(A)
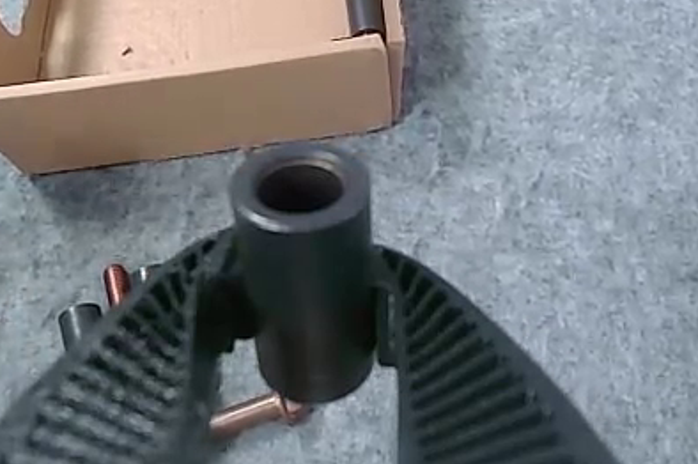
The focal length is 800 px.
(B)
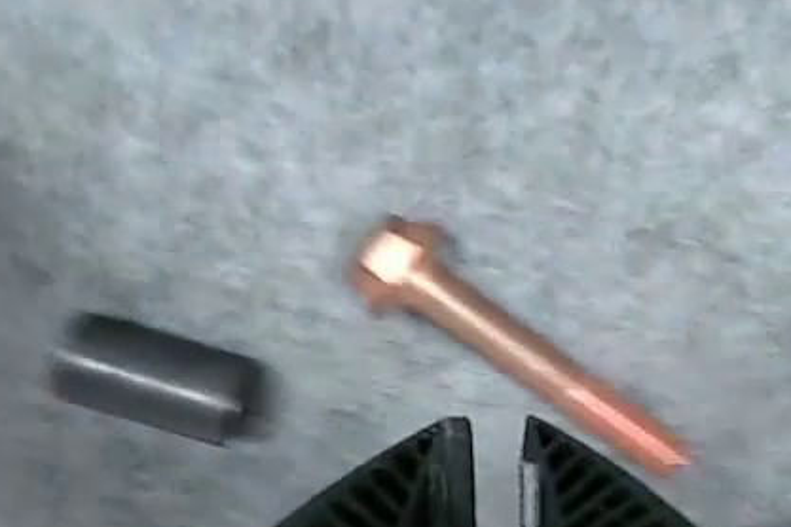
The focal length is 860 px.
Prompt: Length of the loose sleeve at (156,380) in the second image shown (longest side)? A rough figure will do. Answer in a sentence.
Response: Judging from the image, the loose sleeve at (156,380) in the second image shown is about 4cm long.

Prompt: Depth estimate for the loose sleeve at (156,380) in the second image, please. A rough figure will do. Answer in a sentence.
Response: The picture puts the loose sleeve at (156,380) in the second image at a depth of 16cm.

